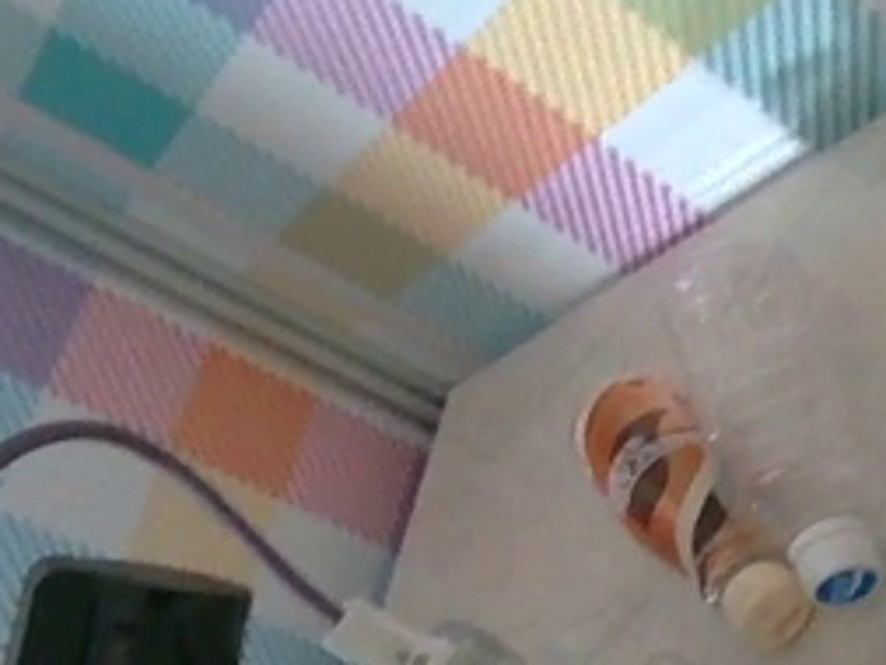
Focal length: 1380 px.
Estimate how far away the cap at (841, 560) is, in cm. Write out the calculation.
Physical size ≈ 3.2 cm
Edges: (795, 576), (878, 548)
Size in the image = √((878 − 795)² + (576 − 548)²) = 88 px
Distance from the camera = focal length × physical size / size in the image = 1380 × 3.2 / 88 = 50.2 cm
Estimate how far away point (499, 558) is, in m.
0.813
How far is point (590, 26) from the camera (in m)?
0.668
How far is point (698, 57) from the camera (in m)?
0.670
